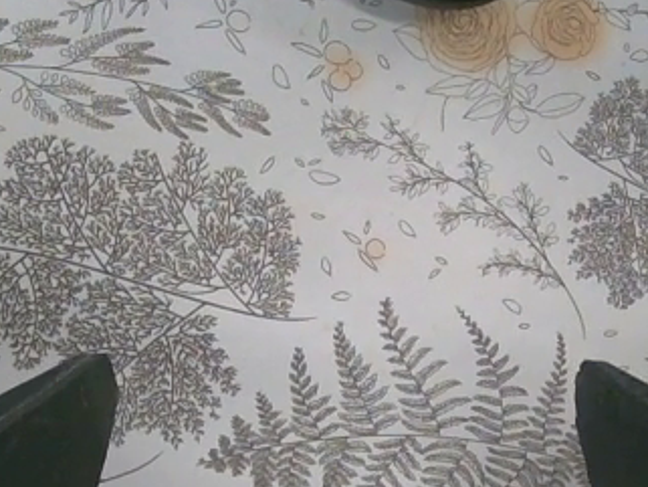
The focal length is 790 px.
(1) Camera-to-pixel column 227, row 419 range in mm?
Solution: roughly 283 millimeters
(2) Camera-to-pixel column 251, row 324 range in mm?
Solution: roughly 285 millimeters
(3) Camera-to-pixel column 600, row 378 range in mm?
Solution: roughly 136 millimeters
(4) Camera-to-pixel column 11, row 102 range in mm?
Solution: roughly 271 millimeters
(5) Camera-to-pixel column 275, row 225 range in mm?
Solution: roughly 287 millimeters
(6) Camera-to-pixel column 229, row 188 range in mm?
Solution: roughly 284 millimeters
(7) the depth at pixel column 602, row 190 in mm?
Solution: roughly 310 millimeters
